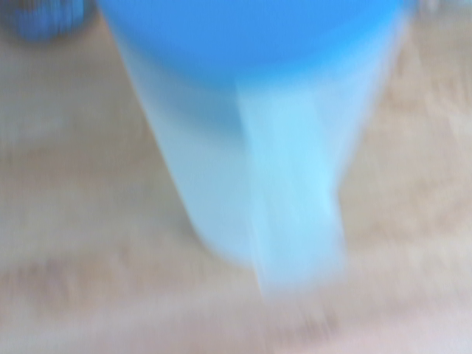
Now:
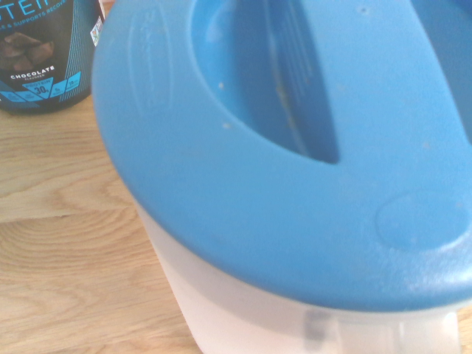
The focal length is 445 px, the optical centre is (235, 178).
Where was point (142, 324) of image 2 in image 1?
[155, 211]
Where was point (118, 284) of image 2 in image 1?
[131, 182]
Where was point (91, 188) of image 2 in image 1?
[100, 106]
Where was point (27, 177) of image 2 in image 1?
[44, 100]
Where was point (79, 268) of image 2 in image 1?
[97, 171]
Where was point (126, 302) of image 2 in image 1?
[140, 195]
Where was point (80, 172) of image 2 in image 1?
[89, 93]
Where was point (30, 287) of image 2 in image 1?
[58, 189]
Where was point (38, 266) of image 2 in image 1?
[63, 172]
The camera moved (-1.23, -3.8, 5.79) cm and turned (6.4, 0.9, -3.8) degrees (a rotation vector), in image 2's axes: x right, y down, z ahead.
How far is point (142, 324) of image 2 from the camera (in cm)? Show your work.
Same point in image 1: (155, 211)
Lens distortion: small
With the camera's turn undone = (155, 211) rotated by (-6.4, -0.9, 3.8) degrees = (143, 256)
Disparity in y = 256 - 324 = -68 px
Pixels from centre = 256 - 178 = 78 px
Depth = (focal length × move down - pixels from centre × move ahead) / disparity = (445 × (-3.8) - 78 × 5.79) / (-68) = (-1691 - 451.62) / (-68) = -2142.62 / (-68) = 31.5 cm
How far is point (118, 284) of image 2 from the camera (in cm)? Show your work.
Same point in image 1: (131, 182)
Lens distortion: small
With the camera's turn undone = (131, 182) rotated by (-6.4, -0.9, 3.8) degrees = (121, 225)
Disparity in y = 225 - 284 = -59 px
Pixels from centre = 225 - 178 = 47 px
Depth = (focal length × move down - pixels from centre × move ahead) / disparity = (445 × (-3.8) - 47 × 5.79) / (-59) = (-1691 - 272.13) / (-59) = -1963.13 / (-59) = 33.3 cm
